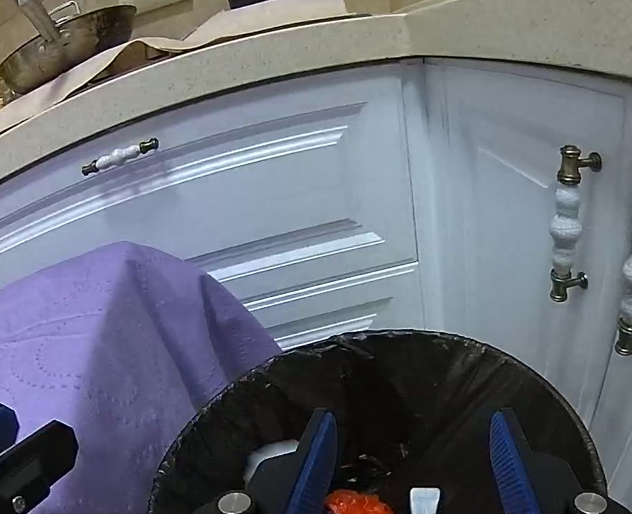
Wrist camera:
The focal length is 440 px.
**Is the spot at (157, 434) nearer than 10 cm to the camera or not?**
nope

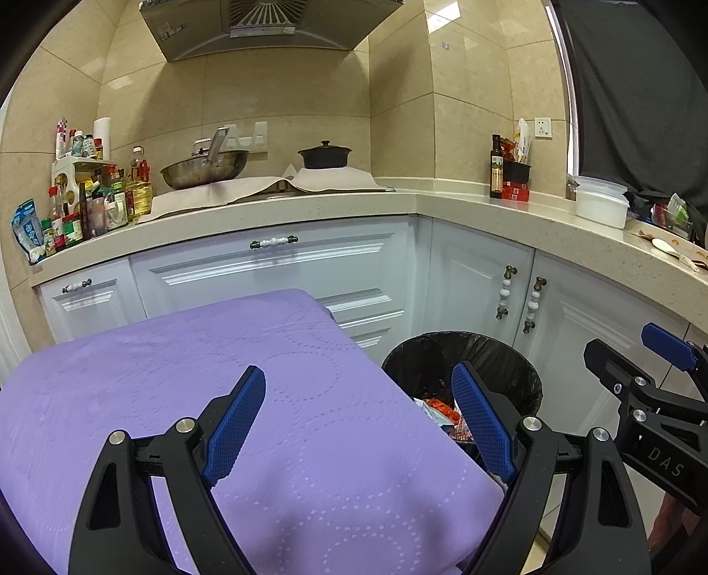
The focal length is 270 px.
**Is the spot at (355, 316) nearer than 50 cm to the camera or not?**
nope

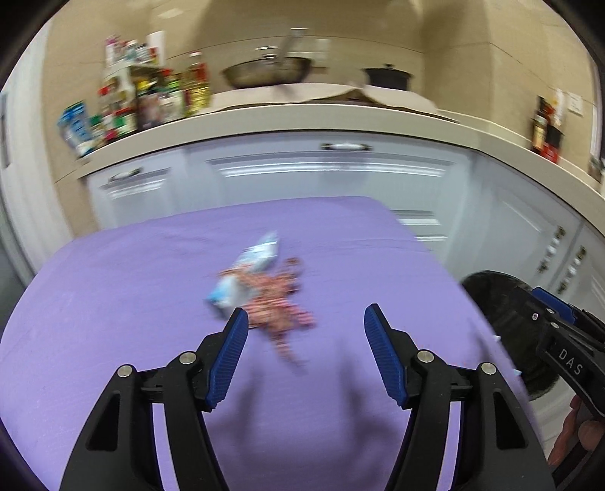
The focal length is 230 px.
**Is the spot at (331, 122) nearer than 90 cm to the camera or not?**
yep

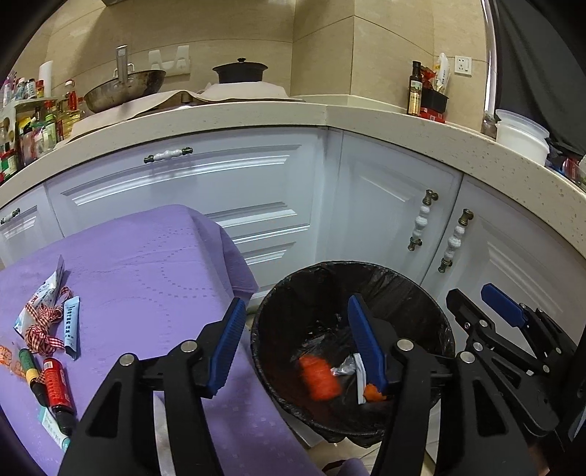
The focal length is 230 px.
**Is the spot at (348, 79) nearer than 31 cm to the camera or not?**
nope

